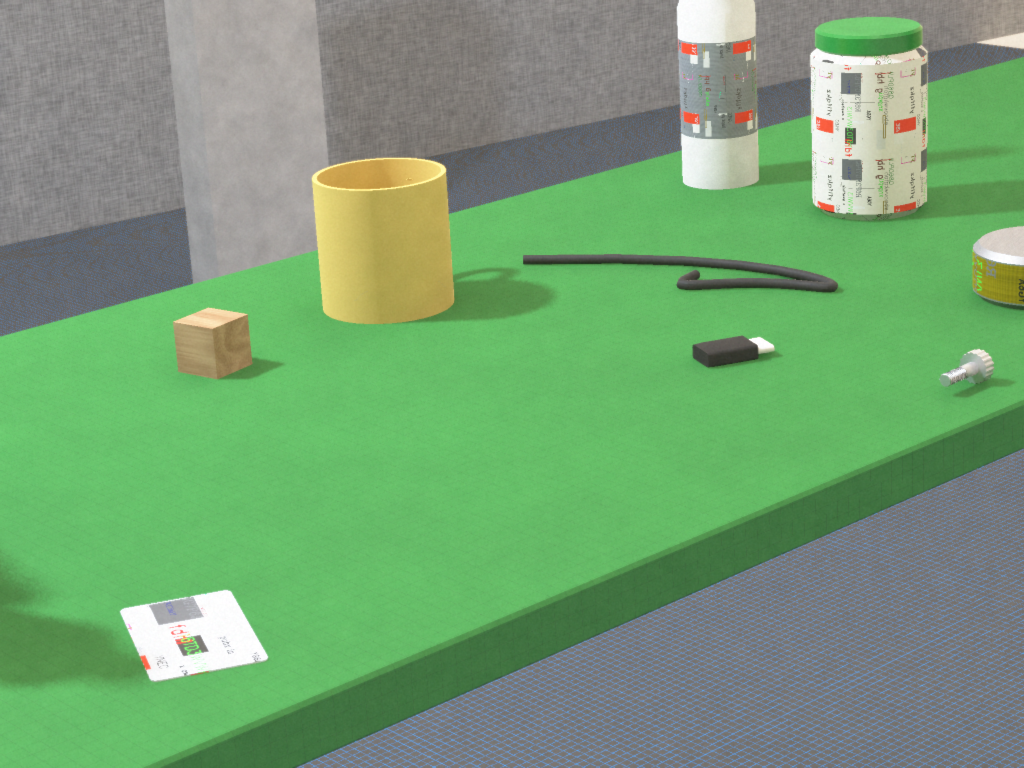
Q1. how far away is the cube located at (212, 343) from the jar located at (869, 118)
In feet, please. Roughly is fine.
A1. 2

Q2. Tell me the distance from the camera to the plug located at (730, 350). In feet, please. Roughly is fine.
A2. 5

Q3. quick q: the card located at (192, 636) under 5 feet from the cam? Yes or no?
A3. Yes.

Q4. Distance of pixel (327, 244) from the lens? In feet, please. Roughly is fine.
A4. 5

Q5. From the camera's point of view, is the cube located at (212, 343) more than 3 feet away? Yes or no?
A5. Yes.

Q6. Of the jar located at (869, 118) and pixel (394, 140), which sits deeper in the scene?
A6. pixel (394, 140)

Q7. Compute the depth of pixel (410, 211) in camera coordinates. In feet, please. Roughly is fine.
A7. 5

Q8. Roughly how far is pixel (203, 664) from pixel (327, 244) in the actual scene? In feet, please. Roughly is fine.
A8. 2

